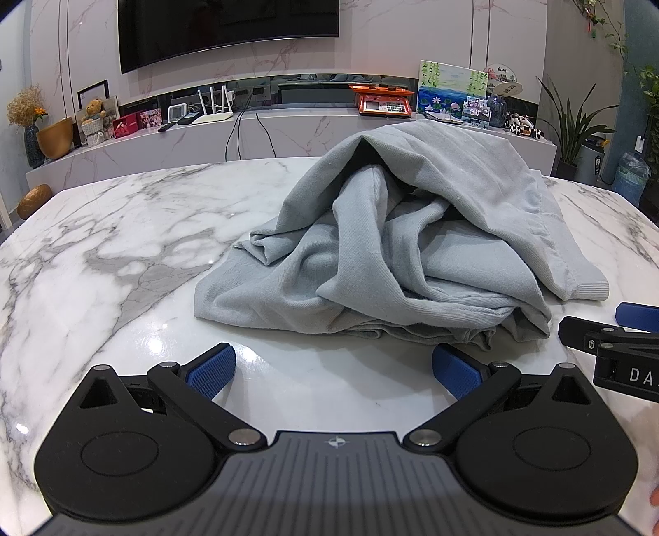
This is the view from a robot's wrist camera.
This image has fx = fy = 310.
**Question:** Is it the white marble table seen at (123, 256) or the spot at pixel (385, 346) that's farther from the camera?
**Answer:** The white marble table seen at (123, 256).

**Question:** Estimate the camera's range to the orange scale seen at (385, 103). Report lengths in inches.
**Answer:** 47.3 inches.

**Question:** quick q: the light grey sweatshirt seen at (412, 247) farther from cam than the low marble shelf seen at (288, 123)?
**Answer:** Nope.

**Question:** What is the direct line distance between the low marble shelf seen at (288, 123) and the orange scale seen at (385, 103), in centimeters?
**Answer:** 44.2 centimeters.

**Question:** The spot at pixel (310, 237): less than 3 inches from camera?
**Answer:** Nope.

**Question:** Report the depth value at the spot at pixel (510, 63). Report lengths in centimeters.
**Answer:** 117.4 centimeters.

